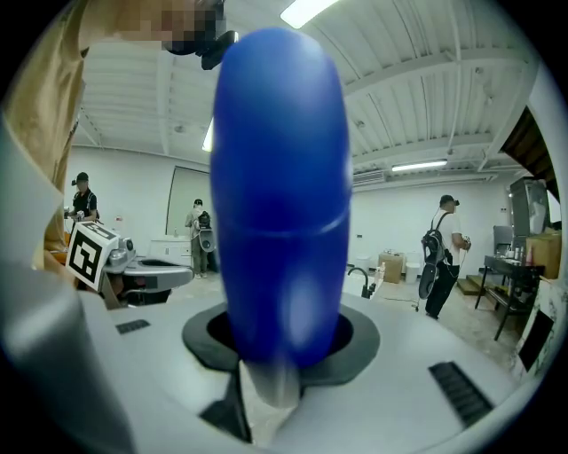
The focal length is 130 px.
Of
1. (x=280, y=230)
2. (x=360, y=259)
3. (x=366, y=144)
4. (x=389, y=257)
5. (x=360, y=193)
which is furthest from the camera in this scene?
(x=360, y=193)

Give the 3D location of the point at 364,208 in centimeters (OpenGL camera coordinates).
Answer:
(253.4, 45.1, -388.7)

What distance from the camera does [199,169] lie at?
314.4cm

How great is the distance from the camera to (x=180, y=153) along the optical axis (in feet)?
8.471

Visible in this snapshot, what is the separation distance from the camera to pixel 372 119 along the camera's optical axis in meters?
1.547

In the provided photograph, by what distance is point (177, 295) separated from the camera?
5.452 ft

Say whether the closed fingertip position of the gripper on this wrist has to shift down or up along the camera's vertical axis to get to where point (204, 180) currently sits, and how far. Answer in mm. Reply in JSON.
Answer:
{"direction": "up", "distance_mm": 1241}

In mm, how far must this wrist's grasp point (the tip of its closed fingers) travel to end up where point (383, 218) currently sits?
4414

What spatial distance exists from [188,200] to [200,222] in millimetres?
1116

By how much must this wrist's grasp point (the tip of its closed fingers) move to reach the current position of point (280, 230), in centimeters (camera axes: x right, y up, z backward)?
(0.6, 5.1, 6.2)

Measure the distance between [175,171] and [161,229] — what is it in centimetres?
151.3

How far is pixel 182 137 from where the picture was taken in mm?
2079

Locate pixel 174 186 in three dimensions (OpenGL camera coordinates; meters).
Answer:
(-2.823, 0.931, -2.800)

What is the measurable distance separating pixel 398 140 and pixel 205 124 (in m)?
3.523

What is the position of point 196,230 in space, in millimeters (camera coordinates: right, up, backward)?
(-1853, -170, -2522)

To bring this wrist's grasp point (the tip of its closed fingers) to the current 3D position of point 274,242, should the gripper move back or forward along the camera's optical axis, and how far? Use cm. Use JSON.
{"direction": "back", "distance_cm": 6.2}

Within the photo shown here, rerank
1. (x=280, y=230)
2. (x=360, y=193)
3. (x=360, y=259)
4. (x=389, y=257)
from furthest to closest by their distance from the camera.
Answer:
(x=360, y=193) > (x=360, y=259) > (x=389, y=257) > (x=280, y=230)

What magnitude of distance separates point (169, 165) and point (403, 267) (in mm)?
6633

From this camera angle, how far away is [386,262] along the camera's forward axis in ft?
8.836

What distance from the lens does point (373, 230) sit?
3.632 meters

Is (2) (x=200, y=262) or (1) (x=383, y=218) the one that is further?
(1) (x=383, y=218)

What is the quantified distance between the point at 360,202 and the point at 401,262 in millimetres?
2203

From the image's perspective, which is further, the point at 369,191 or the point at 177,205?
the point at 369,191

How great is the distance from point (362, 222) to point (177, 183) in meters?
5.431

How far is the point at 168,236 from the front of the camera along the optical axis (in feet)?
8.417

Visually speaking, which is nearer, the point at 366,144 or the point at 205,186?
the point at 366,144

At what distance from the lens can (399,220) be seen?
3.058 meters
